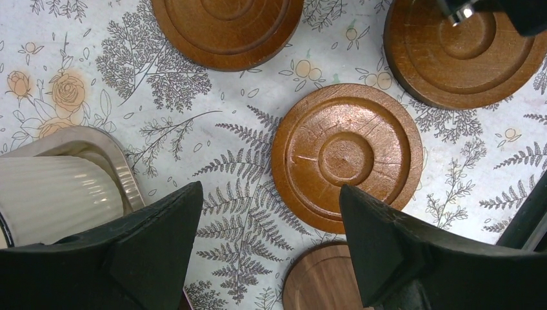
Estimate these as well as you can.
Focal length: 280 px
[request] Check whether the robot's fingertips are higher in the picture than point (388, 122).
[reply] No
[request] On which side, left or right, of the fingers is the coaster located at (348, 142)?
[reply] Right
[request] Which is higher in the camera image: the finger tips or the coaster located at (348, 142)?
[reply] The coaster located at (348, 142)
